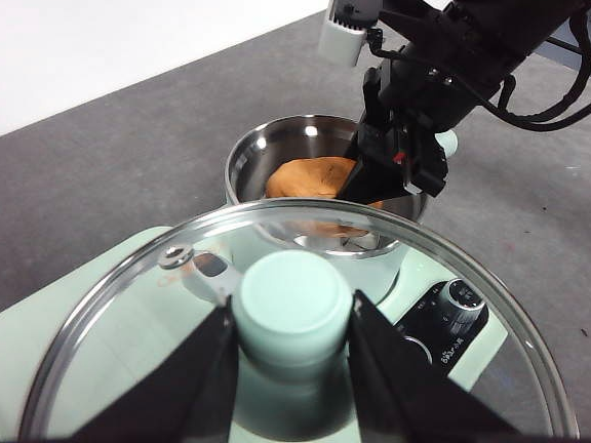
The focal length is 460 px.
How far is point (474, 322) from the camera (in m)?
0.370
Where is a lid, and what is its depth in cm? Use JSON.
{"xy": [149, 340], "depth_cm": 15.8}
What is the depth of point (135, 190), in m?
0.524
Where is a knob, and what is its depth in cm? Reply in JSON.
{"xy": [462, 305], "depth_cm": 37.2}
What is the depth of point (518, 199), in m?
0.564
